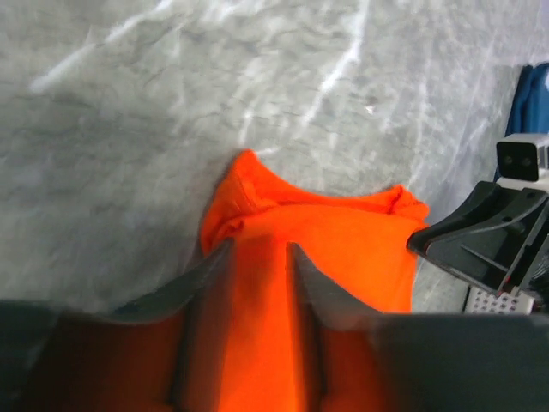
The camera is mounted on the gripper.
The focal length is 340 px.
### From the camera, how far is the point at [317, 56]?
Estimated at 18.6 cm.

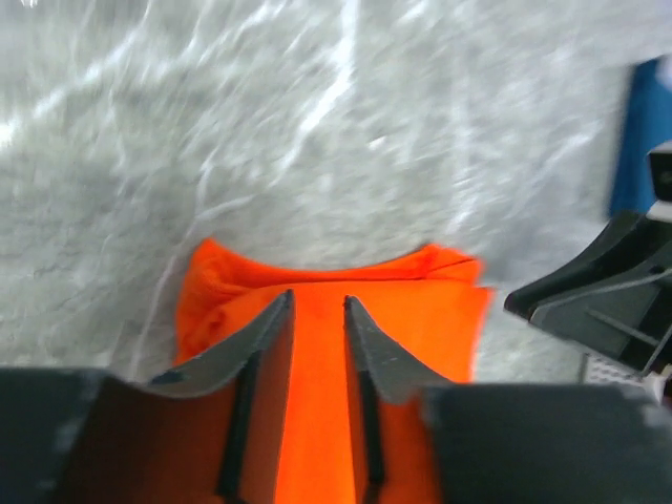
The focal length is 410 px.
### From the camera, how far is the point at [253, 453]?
Estimated at 8.3 cm.

